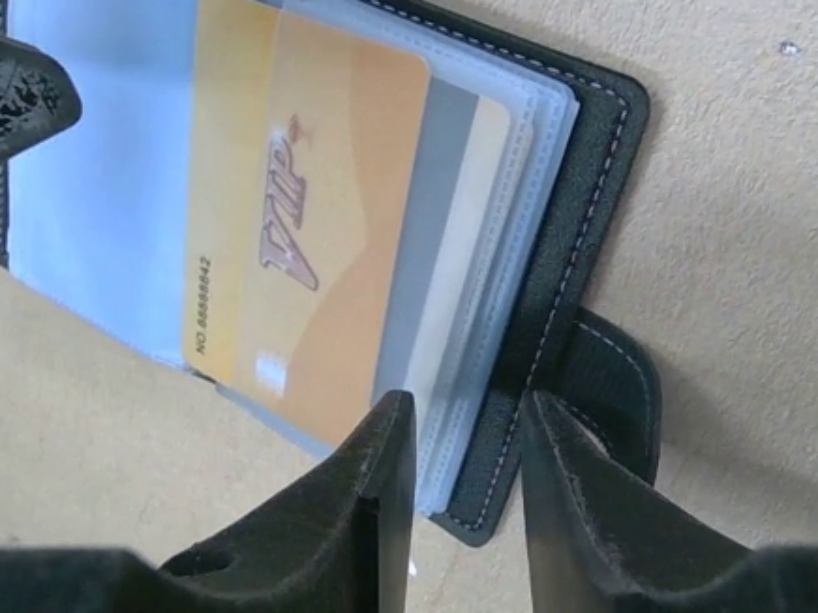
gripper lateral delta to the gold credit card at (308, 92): 3 cm left
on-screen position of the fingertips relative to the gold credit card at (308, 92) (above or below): below
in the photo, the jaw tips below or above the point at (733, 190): below
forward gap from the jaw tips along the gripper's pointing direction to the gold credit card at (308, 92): 5 cm
